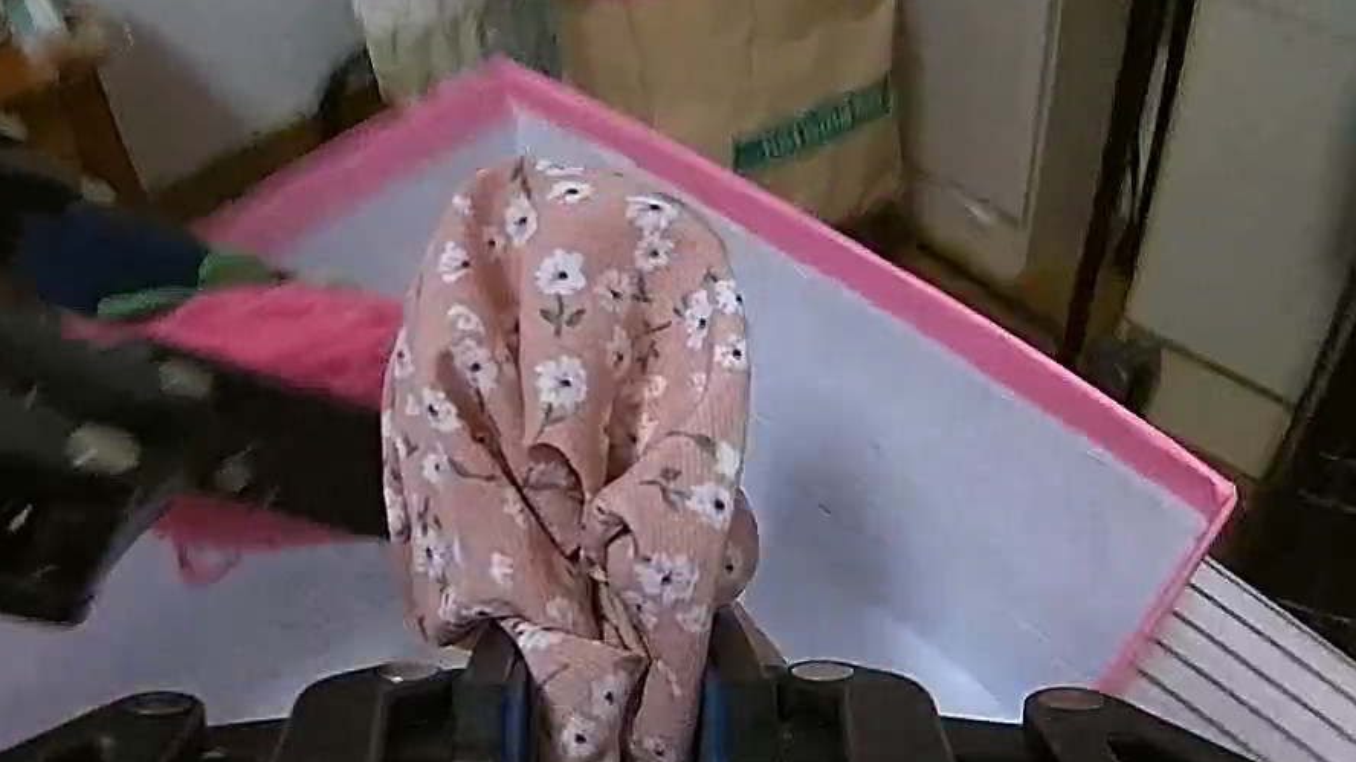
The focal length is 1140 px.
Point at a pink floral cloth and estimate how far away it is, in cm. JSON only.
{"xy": [567, 377], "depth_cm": 13.1}
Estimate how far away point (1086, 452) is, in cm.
18.3
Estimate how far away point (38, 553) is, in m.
0.10
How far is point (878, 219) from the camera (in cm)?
124.4
